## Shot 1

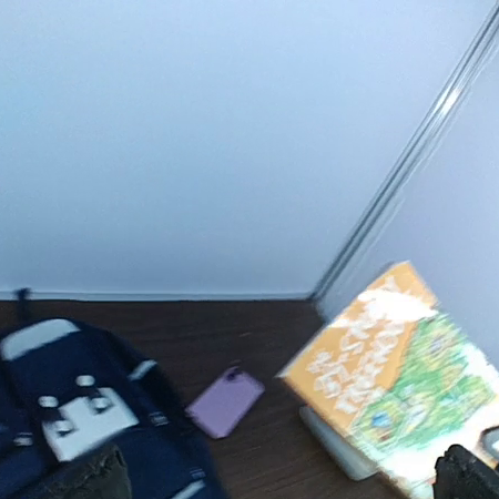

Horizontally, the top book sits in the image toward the right.
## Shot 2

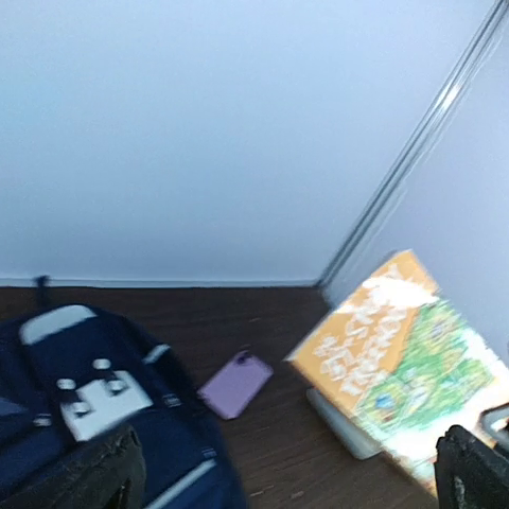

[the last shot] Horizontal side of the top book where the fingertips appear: left
